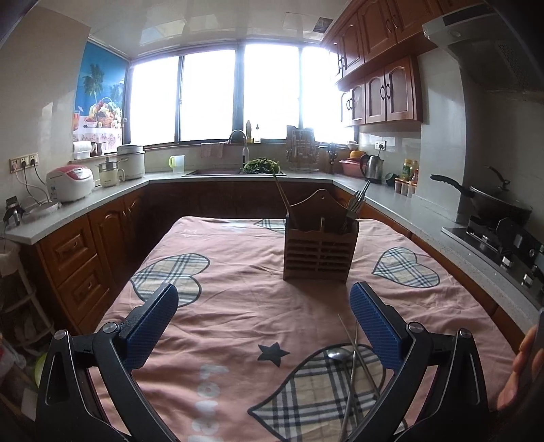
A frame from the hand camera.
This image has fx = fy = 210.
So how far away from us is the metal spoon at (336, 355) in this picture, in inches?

~9.6in.

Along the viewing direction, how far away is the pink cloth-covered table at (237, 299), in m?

~0.367m.

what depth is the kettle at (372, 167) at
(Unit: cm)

~146.4cm.

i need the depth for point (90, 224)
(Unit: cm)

~82.7cm.

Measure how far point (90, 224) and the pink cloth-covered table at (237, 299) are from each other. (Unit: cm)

~97.4cm.

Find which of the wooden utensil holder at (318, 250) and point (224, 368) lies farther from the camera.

The wooden utensil holder at (318, 250).

